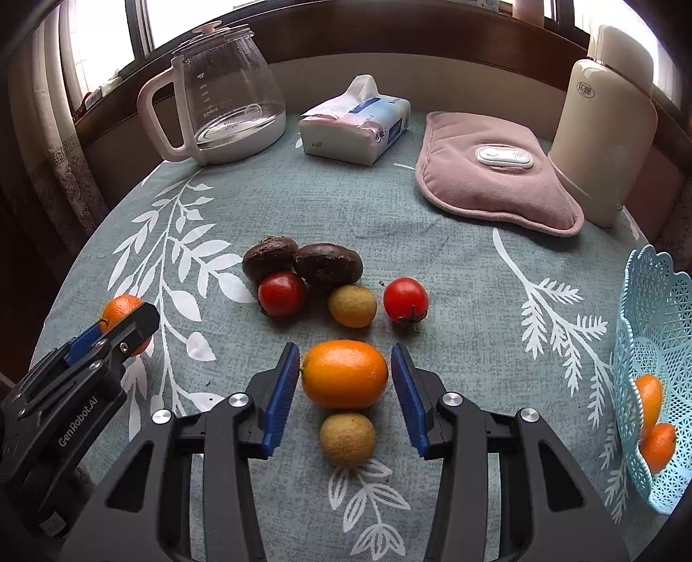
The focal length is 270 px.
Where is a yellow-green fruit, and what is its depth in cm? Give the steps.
Pixel: (351, 305)
Edges: (327, 302), (376, 309)
Size in pixels = sqrt((376 - 327)^2 + (309 - 302)^2) = 49 px
Actual size: about 2.8 cm
Distance from the camera = focal length * actual size / size in pixels = 270 * 2.8 / 49 = 15.4 cm
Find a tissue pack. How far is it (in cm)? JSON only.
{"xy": [357, 126], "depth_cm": 23.3}
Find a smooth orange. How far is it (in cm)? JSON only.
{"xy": [344, 373], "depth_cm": 11.1}
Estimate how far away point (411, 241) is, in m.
0.19
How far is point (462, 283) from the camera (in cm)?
16.7
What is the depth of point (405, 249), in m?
0.19
